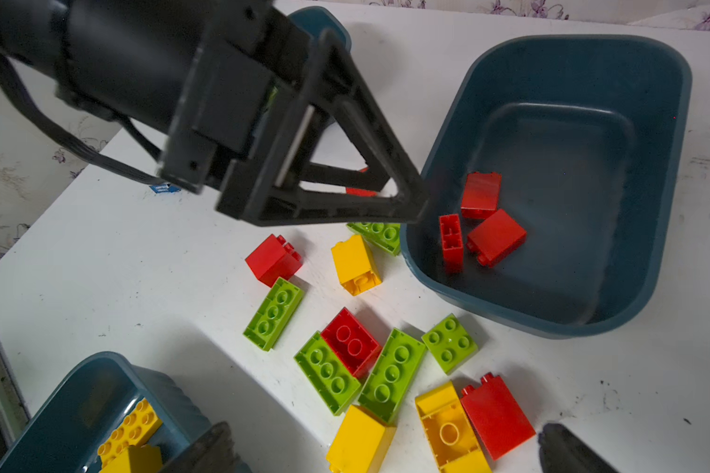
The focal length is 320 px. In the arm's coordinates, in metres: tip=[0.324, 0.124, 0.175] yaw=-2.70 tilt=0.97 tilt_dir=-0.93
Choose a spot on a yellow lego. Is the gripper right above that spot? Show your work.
Yellow lego: at (463, 467)
Spot straight below the gripper: (441, 433)
Error right in the image ~ 0.012 m
Error up in the image ~ -0.019 m
Image right, in the arm's axes = (cos(yaw), sin(yaw)) = (cos(-2.70), sin(-2.70)) = (-0.904, -0.427)
Image up, in the arm's axes = (-sin(yaw), cos(yaw)) = (0.427, -0.904)
Move = error right * image right + error up * image up = 0.012 * (-0.904, -0.427) + (-0.019) * (0.427, -0.904) = (-0.019, 0.012) m
New position = tip + move = (0.324, 0.124) + (-0.019, 0.012) = (0.305, 0.136) m
Length of the move = sqrt((-0.019)**2 + 0.012**2) = 0.022 m
Lined up (within 0.02 m)? 0.022 >= 0.02, so no
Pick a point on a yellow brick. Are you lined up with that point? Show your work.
Yellow brick: at (357, 274)
Spot straight below the gripper: (441, 433)
Error right in the image ~ -0.063 m
Error up in the image ~ 0.118 m
Image right, in the arm's axes = (cos(yaw), sin(yaw)) = (cos(-2.70), sin(-2.70)) = (-0.904, -0.427)
Image up, in the arm's axes = (-sin(yaw), cos(yaw)) = (0.427, -0.904)
Move = error right * image right + error up * image up = -0.063 * (-0.904, -0.427) + 0.118 * (0.427, -0.904) = (0.107, -0.080) m
New position = tip + move = (0.324, 0.124) + (0.107, -0.080) = (0.431, 0.044) m
Length of the move = sqrt(0.107**2 + (-0.080)**2) = 0.134 m
Lined up (within 0.02 m)? 0.134 >= 0.02, so no
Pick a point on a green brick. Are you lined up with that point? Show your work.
Green brick: at (270, 321)
Spot straight below the gripper: (441, 433)
Error right in the image ~ -0.164 m
Error up in the image ~ 0.095 m
Image right, in the arm's axes = (cos(yaw), sin(yaw)) = (cos(-2.70), sin(-2.70)) = (-0.904, -0.427)
Image up, in the arm's axes = (-sin(yaw), cos(yaw)) = (0.427, -0.904)
Move = error right * image right + error up * image up = -0.164 * (-0.904, -0.427) + 0.095 * (0.427, -0.904) = (0.189, -0.016) m
New position = tip + move = (0.324, 0.124) + (0.189, -0.016) = (0.513, 0.108) m
Length of the move = sqrt(0.189**2 + (-0.016)**2) = 0.190 m
Lined up (within 0.02 m)? 0.190 >= 0.02, so no
